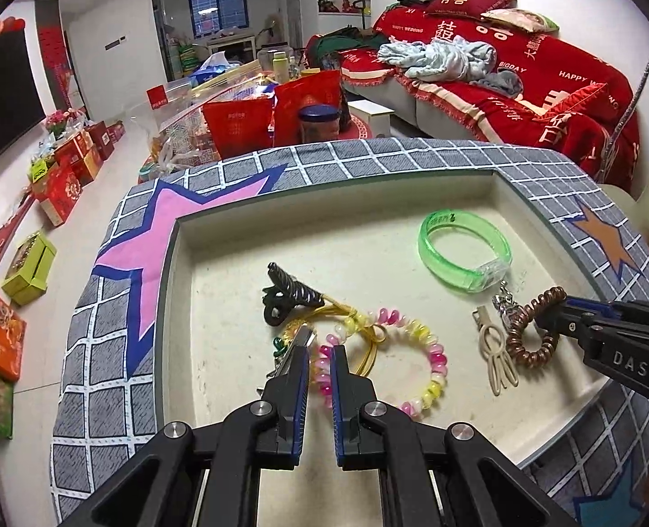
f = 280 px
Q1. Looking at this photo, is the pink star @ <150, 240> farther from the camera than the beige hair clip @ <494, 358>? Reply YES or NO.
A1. YES

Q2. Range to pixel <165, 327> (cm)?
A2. 13

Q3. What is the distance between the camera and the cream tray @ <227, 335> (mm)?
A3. 159

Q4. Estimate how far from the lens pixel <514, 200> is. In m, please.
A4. 0.21

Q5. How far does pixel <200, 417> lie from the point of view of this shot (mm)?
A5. 124

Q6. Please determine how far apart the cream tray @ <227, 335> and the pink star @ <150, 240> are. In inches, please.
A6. 5

